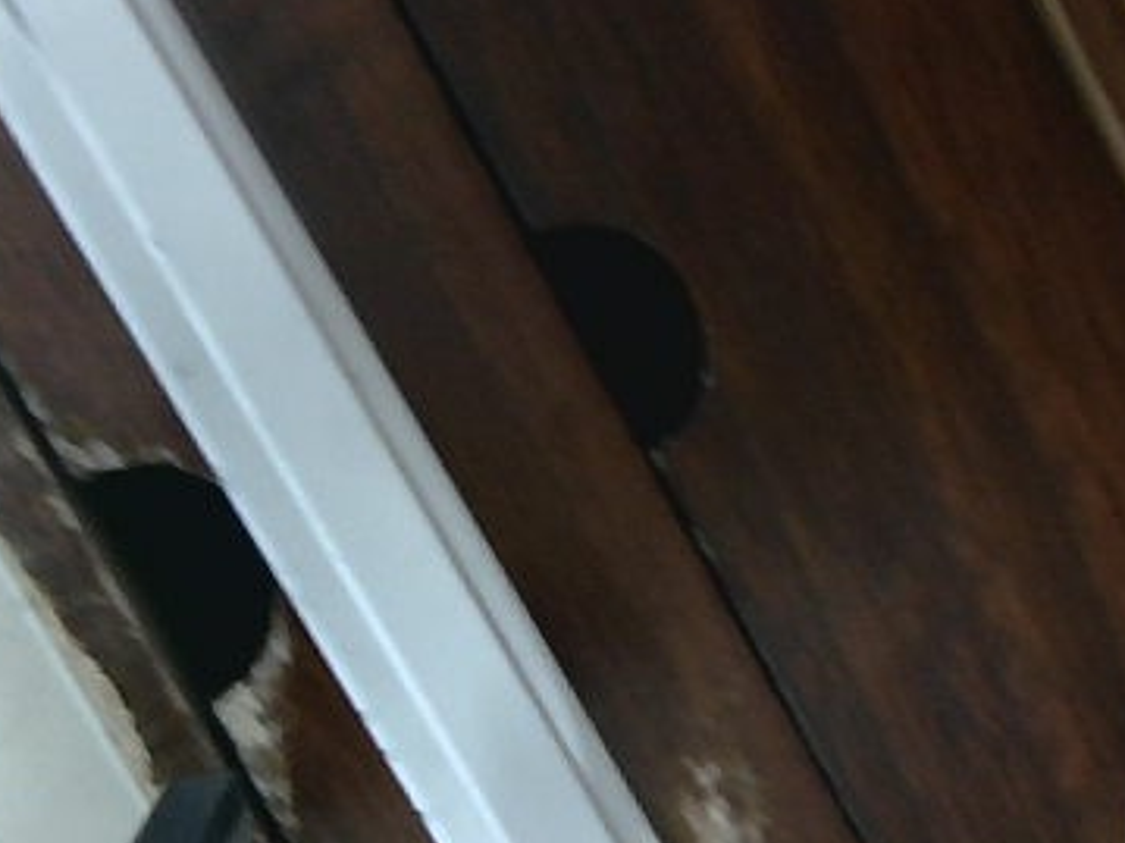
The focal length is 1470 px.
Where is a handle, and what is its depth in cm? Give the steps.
Pixel: (70, 32)
Opposite edges: (222, 483), (389, 383)
Size in the image = √((389 − 222)² + (483 − 383)²) = 195 px
Actual size ≈ 2.7 cm
Depth = focal length × actual size / size in the image = 1470 × 2.7 / 195 = 20.4 cm
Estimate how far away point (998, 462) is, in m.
0.248
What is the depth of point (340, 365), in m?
0.203
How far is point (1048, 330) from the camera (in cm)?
25.1
